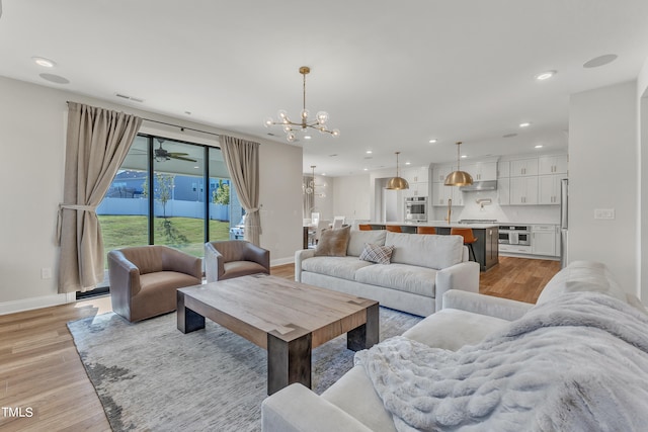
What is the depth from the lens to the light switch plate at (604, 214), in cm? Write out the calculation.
Edges: (594, 213), (614, 213)
Physical size across the view ≈ 24.8 cm
Size in the image = 614 − 594 = 20 px
Focal length ≈ 290 px
Distance from the camera = focal length × physical size ÷ size in the image = 290 × 24.8 ÷ 20 = 359.6 cm
